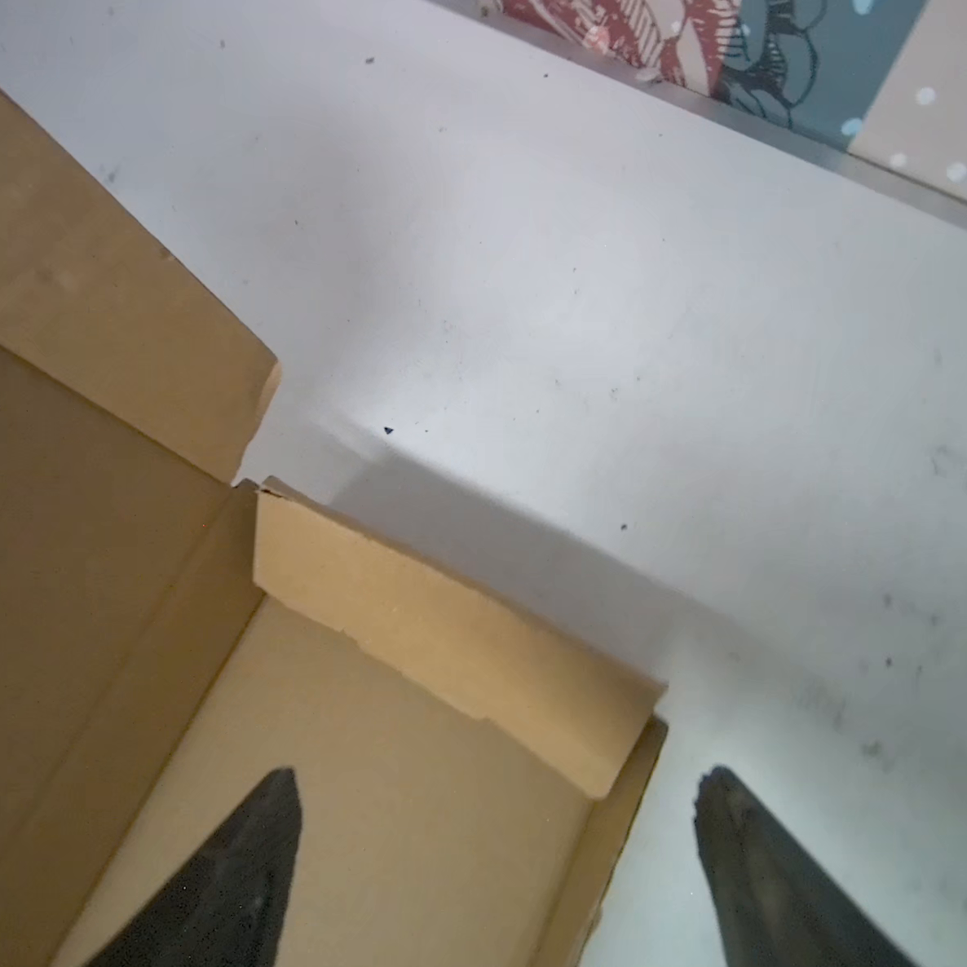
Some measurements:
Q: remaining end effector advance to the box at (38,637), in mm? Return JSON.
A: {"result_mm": 63}
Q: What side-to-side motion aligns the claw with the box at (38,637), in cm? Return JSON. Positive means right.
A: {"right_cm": -13.2}
